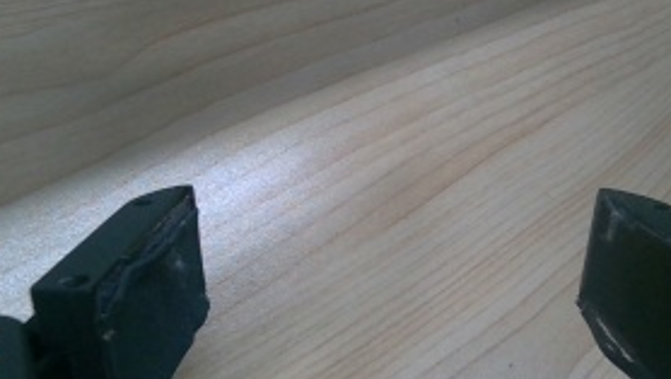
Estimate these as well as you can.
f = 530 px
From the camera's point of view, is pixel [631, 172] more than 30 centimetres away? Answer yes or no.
No

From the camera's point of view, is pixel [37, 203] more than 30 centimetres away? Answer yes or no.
No

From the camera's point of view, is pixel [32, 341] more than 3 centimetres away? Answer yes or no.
Yes

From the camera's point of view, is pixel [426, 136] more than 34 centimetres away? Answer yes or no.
No

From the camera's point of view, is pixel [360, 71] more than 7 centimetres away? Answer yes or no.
Yes

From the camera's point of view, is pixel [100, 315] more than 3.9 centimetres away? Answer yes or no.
Yes

